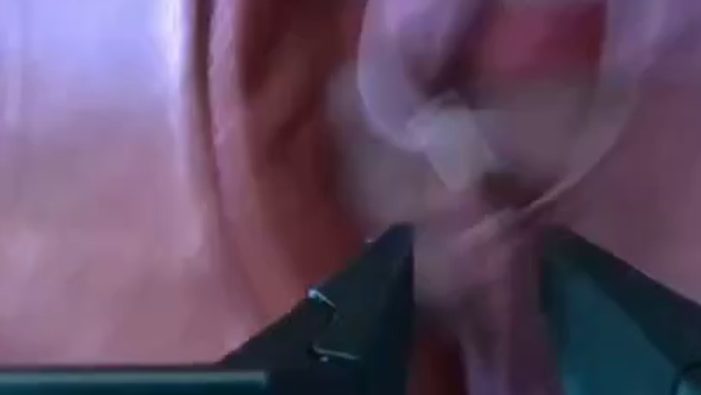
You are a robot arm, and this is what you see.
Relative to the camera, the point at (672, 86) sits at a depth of 102mm.
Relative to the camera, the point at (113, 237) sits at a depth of 130mm.
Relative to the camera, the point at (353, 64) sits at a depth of 115mm.
